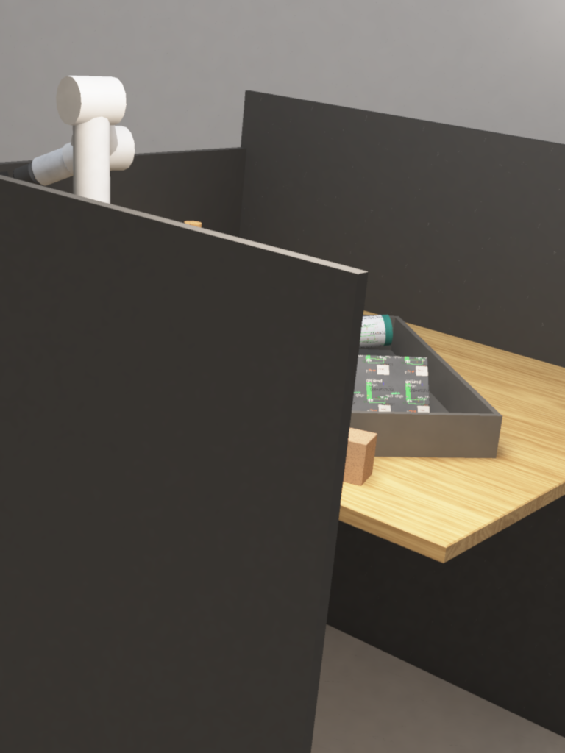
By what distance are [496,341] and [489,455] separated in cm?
70.0

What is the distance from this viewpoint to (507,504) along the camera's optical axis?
6.141ft

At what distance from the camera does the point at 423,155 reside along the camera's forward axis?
8.953 ft

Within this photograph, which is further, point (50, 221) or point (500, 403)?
point (500, 403)

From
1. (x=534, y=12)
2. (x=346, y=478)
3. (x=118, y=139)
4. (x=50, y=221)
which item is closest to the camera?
(x=50, y=221)

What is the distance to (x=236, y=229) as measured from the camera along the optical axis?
3095 millimetres

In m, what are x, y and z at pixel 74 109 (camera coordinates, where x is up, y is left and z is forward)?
(0.452, 0.351, 2.077)

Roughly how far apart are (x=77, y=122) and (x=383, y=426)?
28.74 inches

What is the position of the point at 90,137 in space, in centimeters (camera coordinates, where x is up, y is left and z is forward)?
(40.9, 32.9, 210.1)

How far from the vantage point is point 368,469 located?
6.243 ft

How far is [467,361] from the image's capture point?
2585 millimetres

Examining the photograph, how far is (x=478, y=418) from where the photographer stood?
2016mm

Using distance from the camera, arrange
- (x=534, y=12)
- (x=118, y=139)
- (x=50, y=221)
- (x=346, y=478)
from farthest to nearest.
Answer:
(x=534, y=12) → (x=118, y=139) → (x=346, y=478) → (x=50, y=221)

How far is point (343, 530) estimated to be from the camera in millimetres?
3073

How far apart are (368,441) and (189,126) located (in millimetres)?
4025

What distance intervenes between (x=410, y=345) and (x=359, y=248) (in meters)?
0.489

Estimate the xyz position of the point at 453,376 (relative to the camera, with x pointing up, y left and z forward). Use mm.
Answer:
(1, -309, 2223)

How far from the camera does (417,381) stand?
212.0 cm

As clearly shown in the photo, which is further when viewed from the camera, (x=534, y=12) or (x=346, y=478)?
(x=534, y=12)

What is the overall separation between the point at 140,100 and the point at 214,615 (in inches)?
175.01

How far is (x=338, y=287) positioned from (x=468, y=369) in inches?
48.09

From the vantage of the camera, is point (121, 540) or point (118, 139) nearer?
point (121, 540)

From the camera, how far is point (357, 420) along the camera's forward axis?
1.974m
